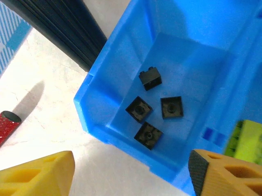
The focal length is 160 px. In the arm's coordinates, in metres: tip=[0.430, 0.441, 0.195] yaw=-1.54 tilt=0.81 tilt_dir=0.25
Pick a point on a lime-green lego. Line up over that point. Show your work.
Lime-green lego: at (245, 138)
Where the gripper would land: (154, 155)
Offset right in the image: about 0.110 m
Offset up in the image: about 0.017 m
Image right, in the arm's axes = (cos(yaw), sin(yaw)) = (cos(-1.54), sin(-1.54)) = (0.031, -1.000)
Image up, in the arm's axes = (-sin(yaw), cos(yaw)) = (1.000, 0.031)
Move = offset right * image right + offset up * image up = 0.110 * (0.031, -1.000) + 0.017 * (1.000, 0.031) = (0.020, -0.109) m
Goal = tip + move = (0.430, 0.441) + (0.020, -0.109) = (0.450, 0.332) m
Length of the move = sqrt(0.020^2 + (-0.109)^2) = 0.111 m
Lined up to begin with (within 0.02 m)? 0.111 >= 0.02, so no
